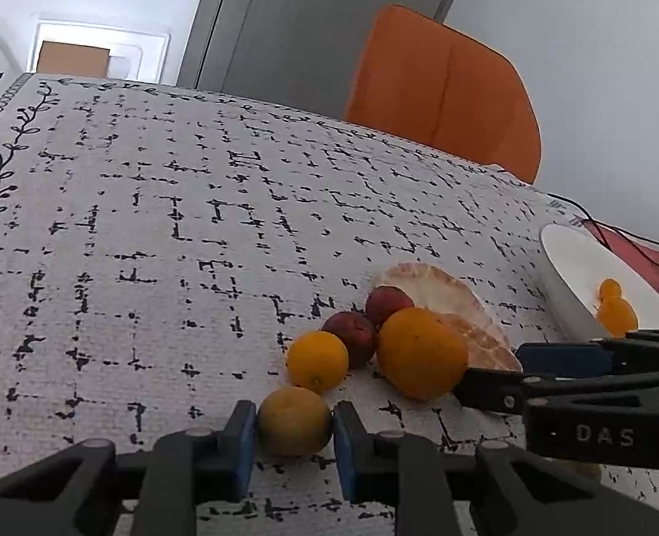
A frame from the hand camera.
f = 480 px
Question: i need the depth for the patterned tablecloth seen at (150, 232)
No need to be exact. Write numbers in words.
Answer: twenty-three centimetres

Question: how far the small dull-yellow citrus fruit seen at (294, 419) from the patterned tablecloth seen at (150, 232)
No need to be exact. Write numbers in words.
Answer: fourteen centimetres

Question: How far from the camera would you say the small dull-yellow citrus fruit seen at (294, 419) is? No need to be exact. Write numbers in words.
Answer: fourteen centimetres

